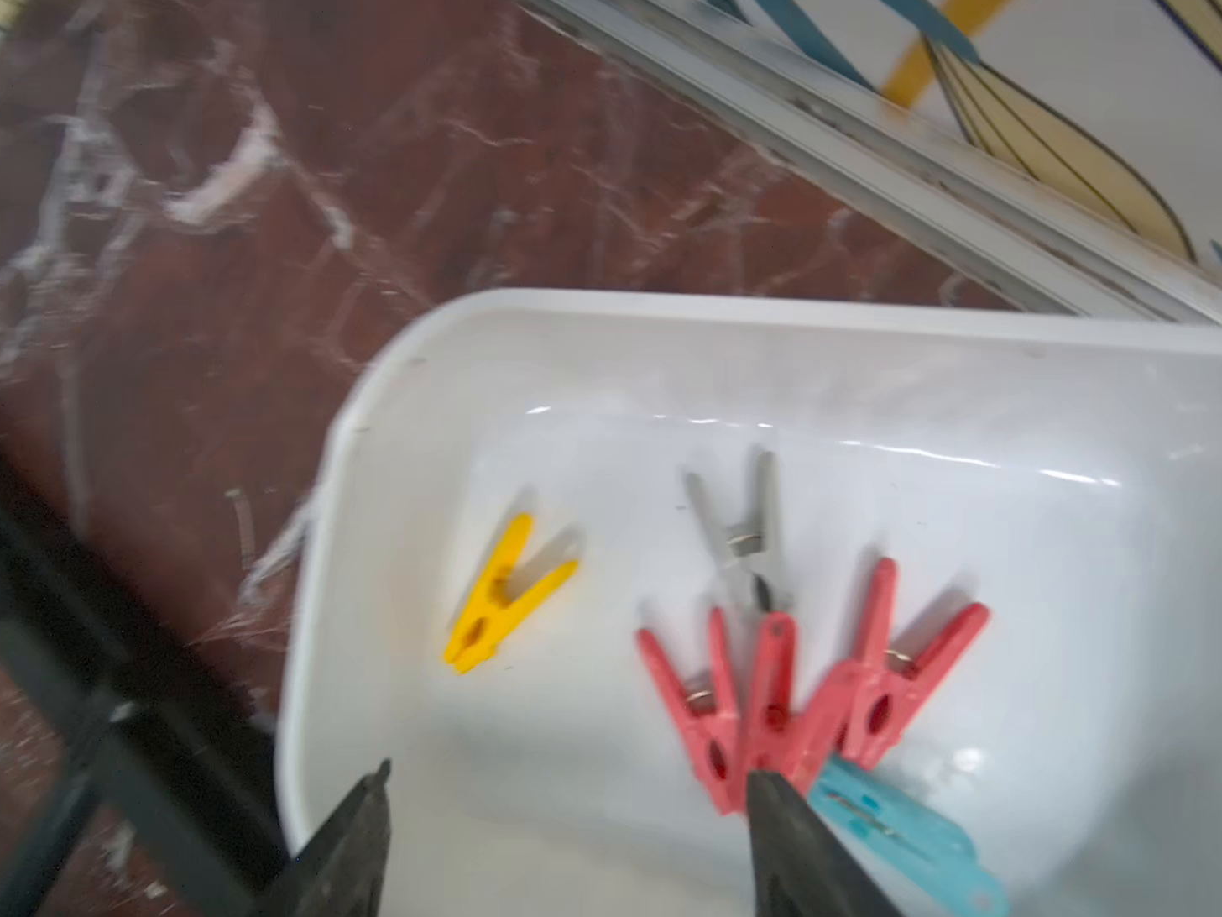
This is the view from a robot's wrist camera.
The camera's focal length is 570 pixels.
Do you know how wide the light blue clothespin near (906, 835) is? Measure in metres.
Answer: Close to 0.019 metres.
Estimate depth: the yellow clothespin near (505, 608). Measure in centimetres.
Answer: The camera is 19.5 centimetres from the yellow clothespin near (505, 608).
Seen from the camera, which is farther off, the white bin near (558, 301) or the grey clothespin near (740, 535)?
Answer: The farther one is the grey clothespin.
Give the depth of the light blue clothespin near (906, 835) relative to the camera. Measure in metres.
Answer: Depth: 0.155 metres.
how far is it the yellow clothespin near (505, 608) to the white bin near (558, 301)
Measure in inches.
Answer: Approximately 3.9 inches.
